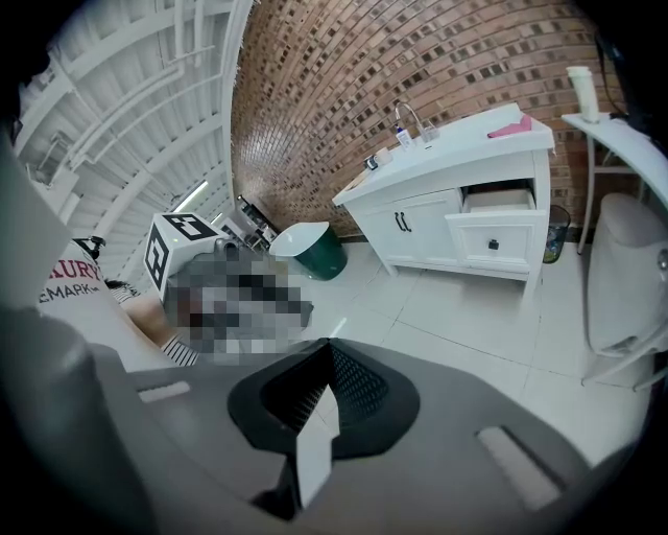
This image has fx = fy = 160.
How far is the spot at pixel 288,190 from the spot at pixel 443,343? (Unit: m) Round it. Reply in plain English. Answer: About 2.6 m apart.
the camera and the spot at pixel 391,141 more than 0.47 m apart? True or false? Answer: true
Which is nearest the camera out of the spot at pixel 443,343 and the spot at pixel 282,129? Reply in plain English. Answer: The spot at pixel 443,343 is nearer.
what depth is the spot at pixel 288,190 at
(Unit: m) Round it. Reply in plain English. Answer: 2.3 m, roughly.
